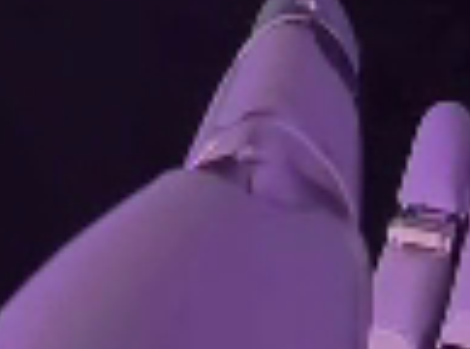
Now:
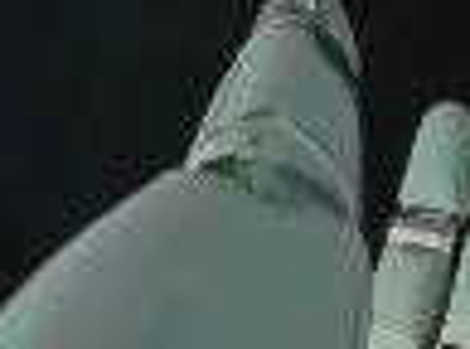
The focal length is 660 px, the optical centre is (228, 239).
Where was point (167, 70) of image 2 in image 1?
[169, 28]
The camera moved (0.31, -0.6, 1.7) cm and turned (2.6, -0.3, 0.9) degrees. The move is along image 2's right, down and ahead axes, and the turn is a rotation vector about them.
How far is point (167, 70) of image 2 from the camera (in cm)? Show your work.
In image 1: (169, 28)
Lens distortion: too large to triangulate
Estimated depth ≈ 73.0 cm
